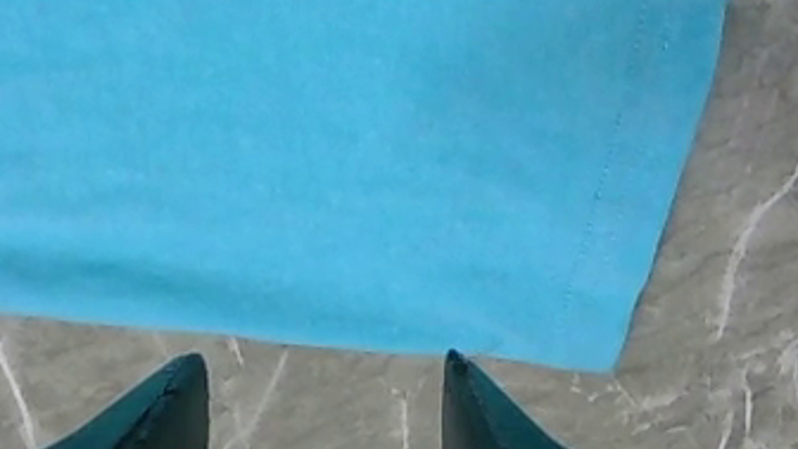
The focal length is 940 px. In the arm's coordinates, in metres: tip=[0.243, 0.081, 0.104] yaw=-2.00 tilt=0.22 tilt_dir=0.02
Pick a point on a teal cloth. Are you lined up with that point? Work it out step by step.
Teal cloth: at (252, 17)
Going straight down, the gripper lands at: (374, 97)
Offset right in the picture ≈ -0.028 m
Offset up in the picture ≈ 0.019 m
Picture right, in the arm's axes = (cos(yaw), sin(yaw)) = (cos(-2.00), sin(-2.00)) = (-0.416, -0.909)
Picture up, in the arm's axes = (-sin(yaw), cos(yaw)) = (0.909, -0.416)
Move = offset right × picture right + offset up × picture up = -0.028 × (-0.416, -0.909) + 0.019 × (0.909, -0.416) = (0.029, 0.018) m
Target = tip + move = (0.243, 0.081) + (0.029, 0.018) = (0.272, 0.099) m
Distance to move = √(0.029² + 0.018²) = 0.034 m
Lined up (within 0.02 m)? 0.034 ≥ 0.02, so no
